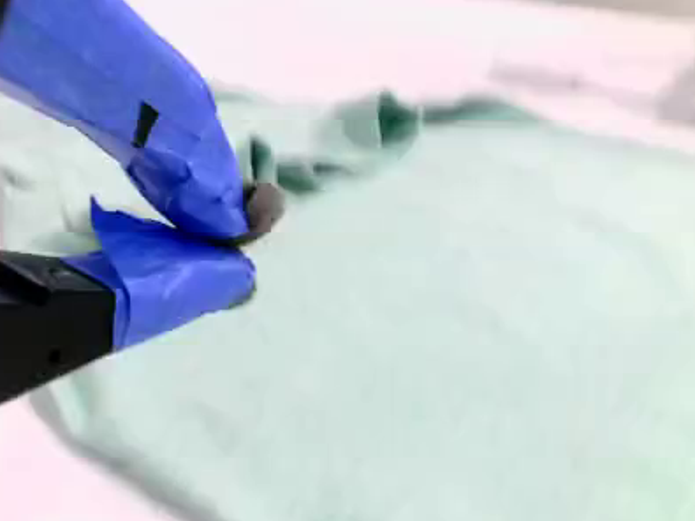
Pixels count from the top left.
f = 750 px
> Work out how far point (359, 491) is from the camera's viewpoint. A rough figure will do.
around 151 millimeters
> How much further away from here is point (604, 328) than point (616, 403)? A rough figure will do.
around 27 millimeters
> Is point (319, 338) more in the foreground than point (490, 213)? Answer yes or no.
yes
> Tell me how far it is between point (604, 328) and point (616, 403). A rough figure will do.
around 32 millimeters
